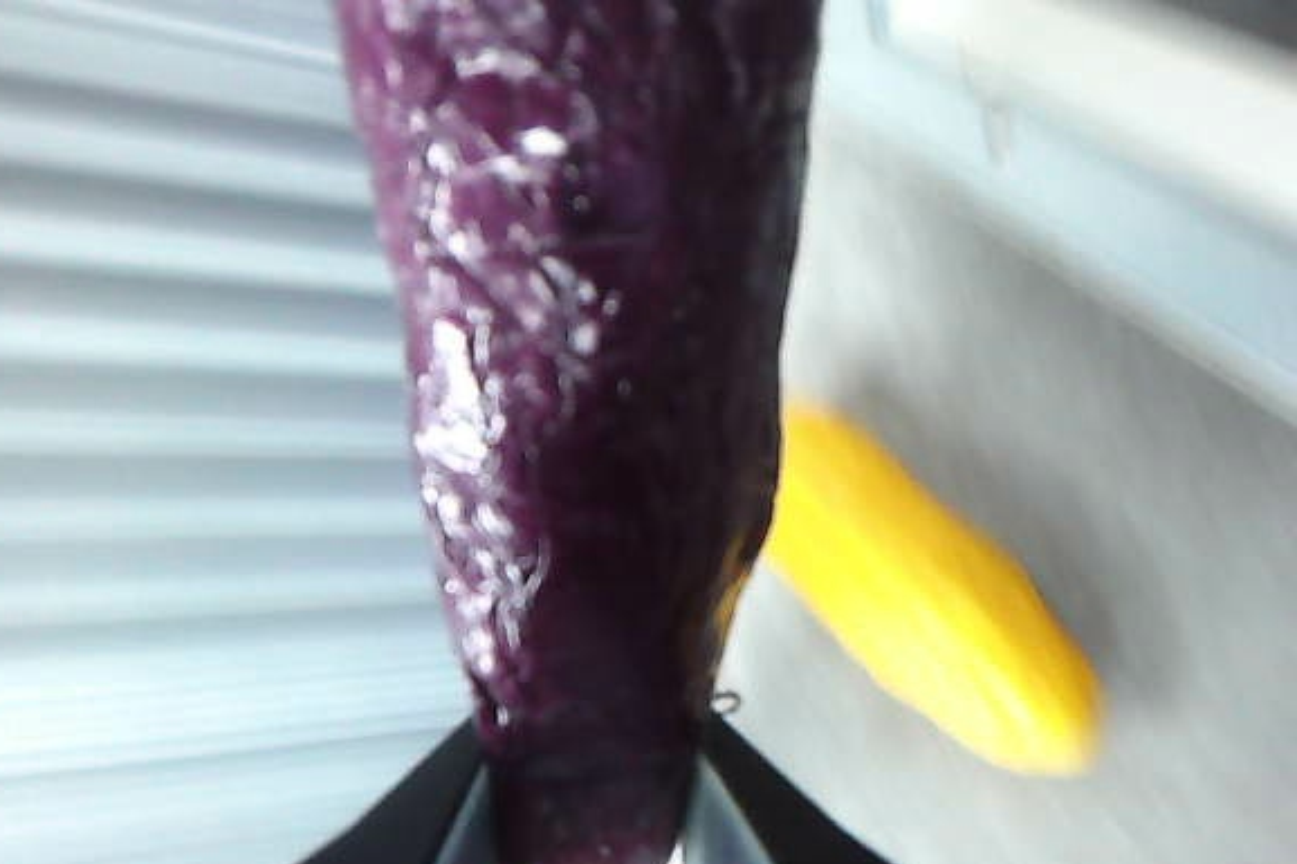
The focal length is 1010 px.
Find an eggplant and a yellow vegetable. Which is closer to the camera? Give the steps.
Eggplant: at (586, 162), depth ≈ 6.9 cm
Yellow vegetable: at (925, 600), depth ≈ 24.6 cm
Comparison: 6.9 < 24.6
Answer: eggplant
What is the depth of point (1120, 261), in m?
0.234
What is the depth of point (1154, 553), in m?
0.231
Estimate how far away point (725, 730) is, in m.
0.121
